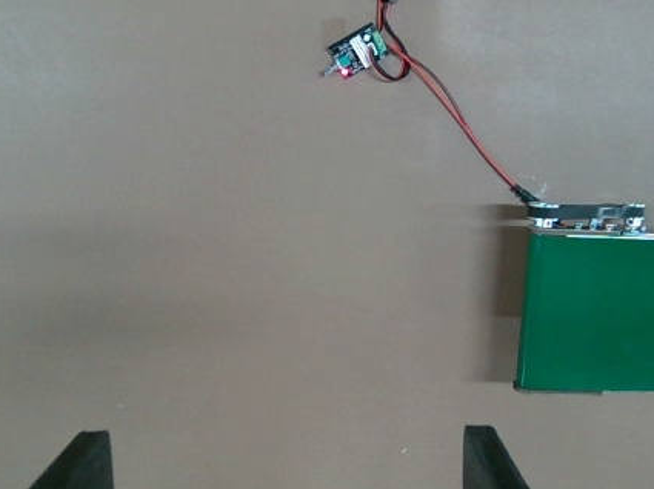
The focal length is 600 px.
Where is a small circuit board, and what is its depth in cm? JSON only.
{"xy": [360, 48], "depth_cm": 56.8}
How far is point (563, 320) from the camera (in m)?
0.552
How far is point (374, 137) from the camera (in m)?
0.591
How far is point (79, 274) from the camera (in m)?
0.602
